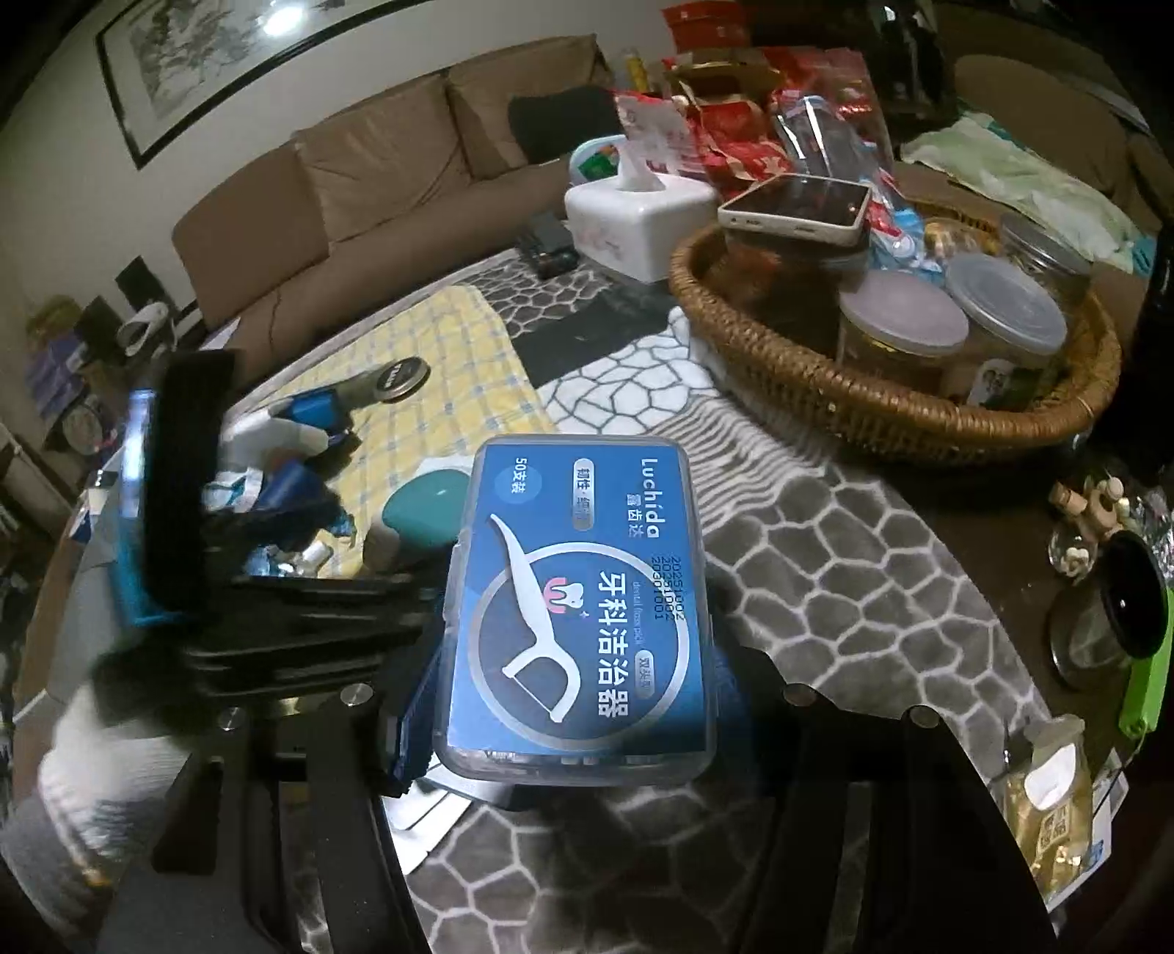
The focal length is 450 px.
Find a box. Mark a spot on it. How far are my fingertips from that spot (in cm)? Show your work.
Where the fingertips would meet: pixel (580, 611), depth ≈ 12.9 cm
Box: pixel (577, 667), depth ≈ 9.2 cm
Ahead = object depth − fingertip depth = 9.2 − 12.9 = -3.7 cm
Right of the fingertips ≈ -0.1 cm
Down from the fingertips ≈ 0.3 cm
Straight-line distance = √(ahead² + right² + down²) = √((-3.7)² + (-0.1)² + 0.3²) = 3.7 cm
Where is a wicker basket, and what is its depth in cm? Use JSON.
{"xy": [886, 419], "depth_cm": 16.9}
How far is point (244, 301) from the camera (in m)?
1.200
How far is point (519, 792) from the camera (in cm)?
15.2
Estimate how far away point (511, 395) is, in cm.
34.3
